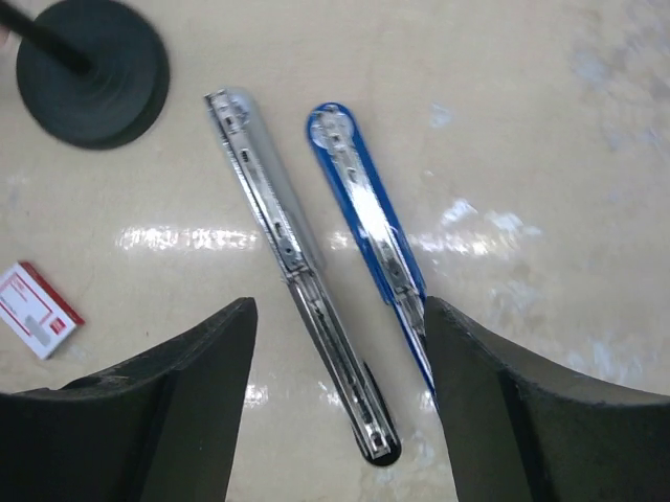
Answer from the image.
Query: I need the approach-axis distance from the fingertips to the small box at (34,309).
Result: Around 8.4 centimeters.
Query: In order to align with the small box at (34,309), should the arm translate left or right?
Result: Left.
